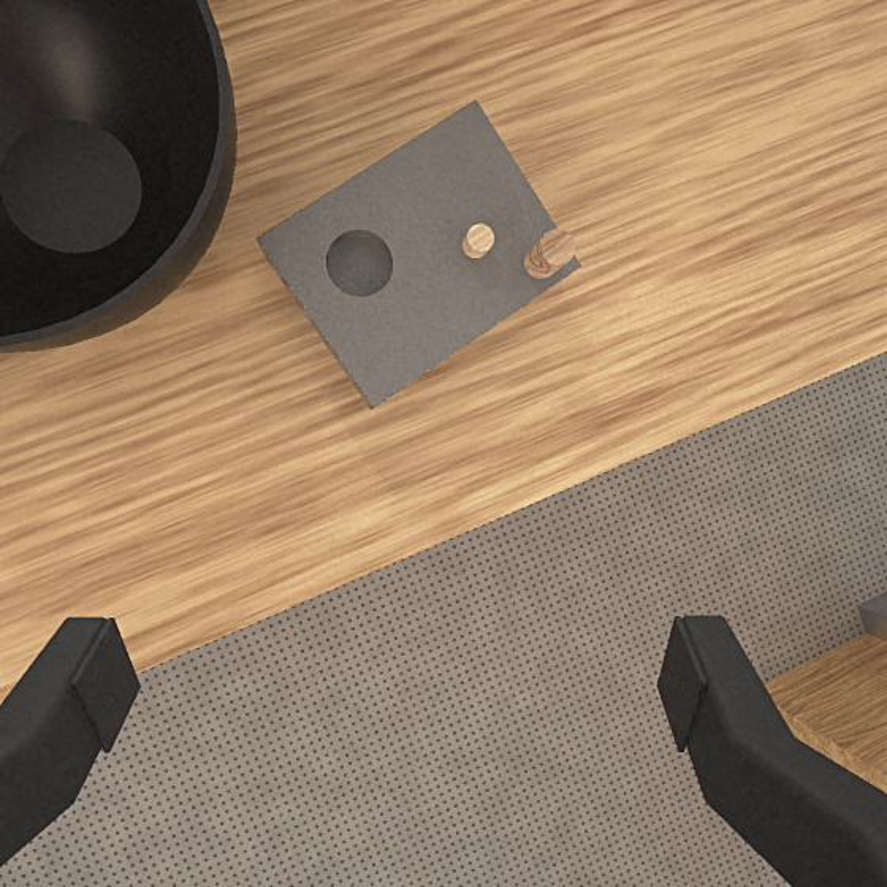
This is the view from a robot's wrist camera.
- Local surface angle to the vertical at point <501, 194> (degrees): 90
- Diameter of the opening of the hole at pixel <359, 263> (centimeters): 4.2
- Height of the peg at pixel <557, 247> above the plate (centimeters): 3.5
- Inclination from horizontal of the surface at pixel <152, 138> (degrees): 35
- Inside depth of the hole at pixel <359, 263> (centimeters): 1.6
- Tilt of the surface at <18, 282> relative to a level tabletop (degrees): 42
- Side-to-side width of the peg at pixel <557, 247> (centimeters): 2.2
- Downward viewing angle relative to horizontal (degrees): 81
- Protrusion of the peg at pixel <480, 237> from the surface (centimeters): 1.6
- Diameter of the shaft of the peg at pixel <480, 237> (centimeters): 1.7
